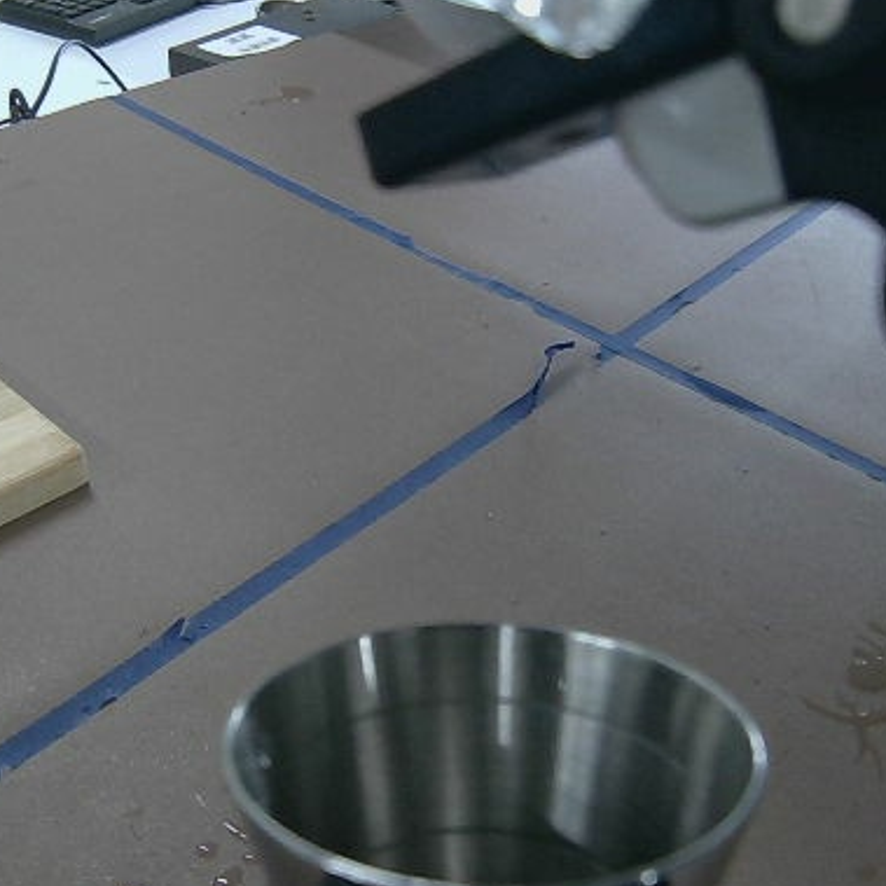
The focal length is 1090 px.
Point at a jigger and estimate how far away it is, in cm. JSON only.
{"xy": [499, 814], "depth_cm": 17.4}
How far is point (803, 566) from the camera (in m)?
0.406
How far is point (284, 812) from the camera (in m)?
0.159
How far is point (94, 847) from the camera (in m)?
0.303
